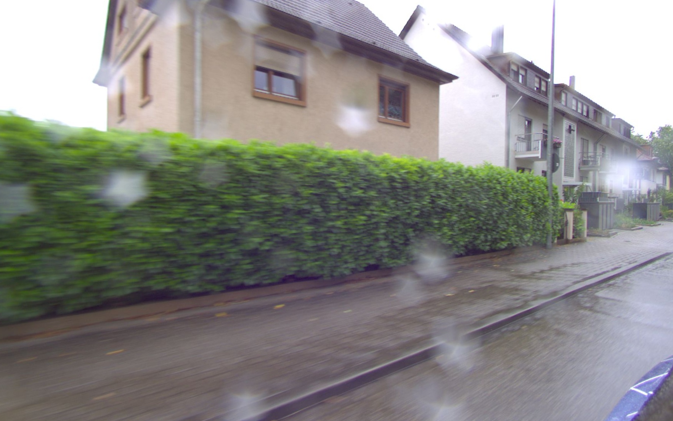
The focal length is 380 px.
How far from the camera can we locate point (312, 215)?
565cm

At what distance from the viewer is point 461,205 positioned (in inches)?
319

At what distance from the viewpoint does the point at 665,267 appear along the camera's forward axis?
28.7ft

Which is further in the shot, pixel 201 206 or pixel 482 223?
pixel 482 223

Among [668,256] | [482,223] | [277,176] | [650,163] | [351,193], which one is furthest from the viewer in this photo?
[650,163]

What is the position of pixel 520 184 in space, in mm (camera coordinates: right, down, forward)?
(4841, -662, 9905)

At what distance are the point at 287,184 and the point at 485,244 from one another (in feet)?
18.3

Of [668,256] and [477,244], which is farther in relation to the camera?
[668,256]

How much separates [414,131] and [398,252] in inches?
336

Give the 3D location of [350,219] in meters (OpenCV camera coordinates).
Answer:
(0.24, 0.14, 6.19)

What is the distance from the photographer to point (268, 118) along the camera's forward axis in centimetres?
1041

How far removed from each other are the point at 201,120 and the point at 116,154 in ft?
17.7

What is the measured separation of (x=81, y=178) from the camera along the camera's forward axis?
3959 mm

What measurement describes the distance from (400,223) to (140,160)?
437cm

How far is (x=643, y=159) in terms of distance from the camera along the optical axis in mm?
45343

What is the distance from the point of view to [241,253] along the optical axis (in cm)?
507

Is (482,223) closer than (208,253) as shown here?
No

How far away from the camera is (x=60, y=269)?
12.7ft

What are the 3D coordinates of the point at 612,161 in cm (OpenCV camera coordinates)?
(2440, -418, 3324)

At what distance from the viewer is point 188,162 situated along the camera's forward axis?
4.61 meters

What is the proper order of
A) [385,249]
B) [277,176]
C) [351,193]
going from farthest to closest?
[385,249], [351,193], [277,176]

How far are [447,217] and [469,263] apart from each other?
126 centimetres

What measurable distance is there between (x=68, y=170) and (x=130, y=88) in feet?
3.51
